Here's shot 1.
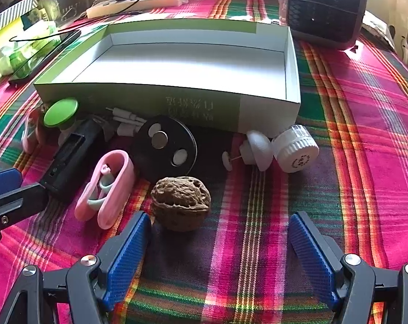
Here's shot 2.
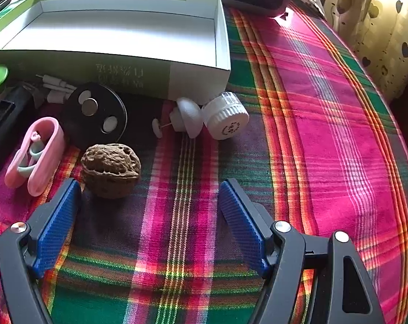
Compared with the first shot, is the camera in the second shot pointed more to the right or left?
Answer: right
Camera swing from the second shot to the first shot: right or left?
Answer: left
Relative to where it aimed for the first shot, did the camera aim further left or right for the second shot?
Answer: right
